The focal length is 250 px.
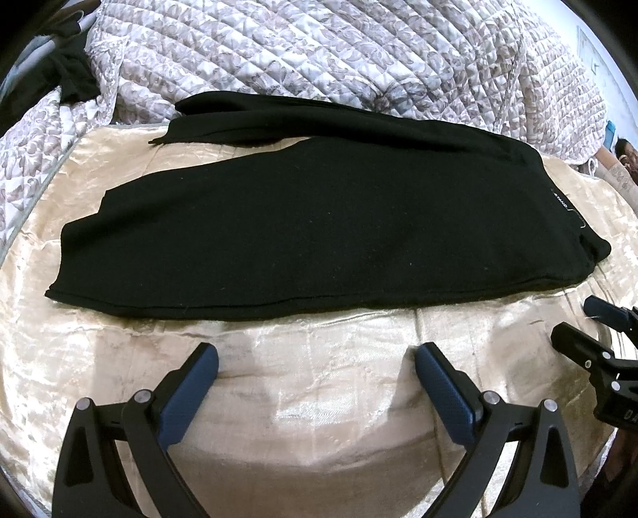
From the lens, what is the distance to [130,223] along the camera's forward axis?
152 millimetres

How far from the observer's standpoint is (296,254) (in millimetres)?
133

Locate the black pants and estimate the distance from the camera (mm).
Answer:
(319, 223), 146 mm

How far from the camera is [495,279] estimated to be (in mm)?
121

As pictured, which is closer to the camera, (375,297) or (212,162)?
(375,297)

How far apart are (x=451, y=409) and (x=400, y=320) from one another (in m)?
0.05

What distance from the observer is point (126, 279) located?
0.12 m

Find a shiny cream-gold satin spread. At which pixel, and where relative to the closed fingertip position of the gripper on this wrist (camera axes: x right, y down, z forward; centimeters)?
(303, 399), offset (-0.4, 1.9, -3.7)

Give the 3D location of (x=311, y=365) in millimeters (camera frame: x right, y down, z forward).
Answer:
(-1, 41, 103)

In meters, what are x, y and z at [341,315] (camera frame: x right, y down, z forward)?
(0.013, 0.021, 0.116)

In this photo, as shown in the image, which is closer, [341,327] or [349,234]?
[341,327]

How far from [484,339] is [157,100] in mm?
496

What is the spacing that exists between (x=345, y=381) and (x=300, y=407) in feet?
0.07

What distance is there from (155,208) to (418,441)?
226 mm

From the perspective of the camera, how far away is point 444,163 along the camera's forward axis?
0.21 meters

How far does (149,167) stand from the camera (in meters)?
0.20

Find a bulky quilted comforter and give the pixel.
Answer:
[319, 52]

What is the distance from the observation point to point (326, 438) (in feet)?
0.27

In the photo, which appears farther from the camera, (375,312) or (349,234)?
(349,234)

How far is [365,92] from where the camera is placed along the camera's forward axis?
306 millimetres
